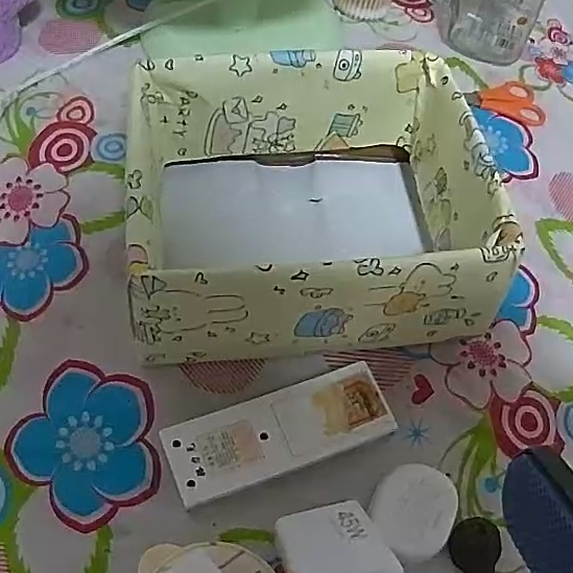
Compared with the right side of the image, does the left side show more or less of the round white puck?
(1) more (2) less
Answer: (2) less
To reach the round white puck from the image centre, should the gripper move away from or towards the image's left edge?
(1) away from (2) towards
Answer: (1) away from
